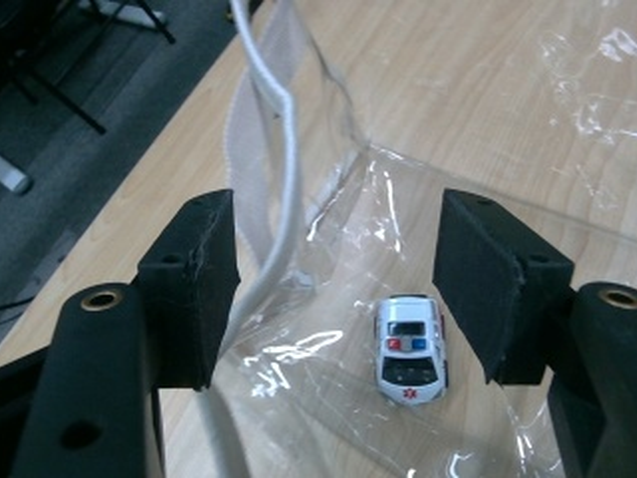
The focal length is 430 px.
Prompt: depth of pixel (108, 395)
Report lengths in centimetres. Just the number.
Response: 5.4

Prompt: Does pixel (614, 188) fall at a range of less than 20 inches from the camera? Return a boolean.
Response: true

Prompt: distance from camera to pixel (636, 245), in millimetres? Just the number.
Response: 268

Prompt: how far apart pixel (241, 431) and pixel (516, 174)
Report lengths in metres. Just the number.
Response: 0.258

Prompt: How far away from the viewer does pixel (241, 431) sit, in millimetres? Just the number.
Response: 284

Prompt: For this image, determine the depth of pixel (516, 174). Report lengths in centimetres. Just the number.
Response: 30.6

